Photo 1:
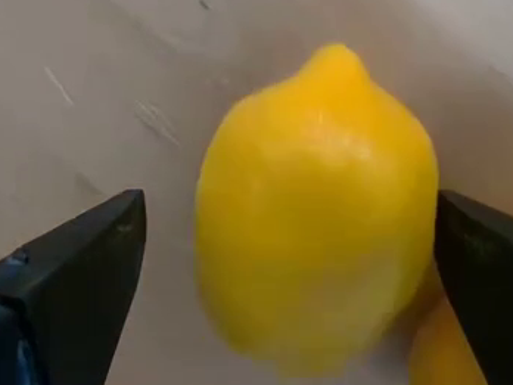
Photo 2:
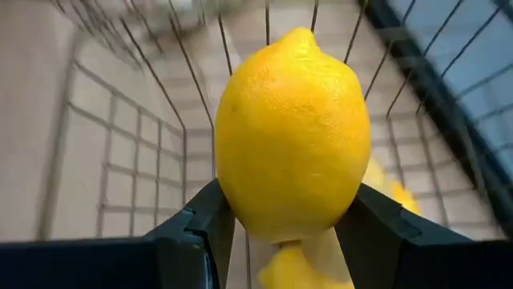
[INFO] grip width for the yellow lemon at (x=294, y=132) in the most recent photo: 49 millimeters.
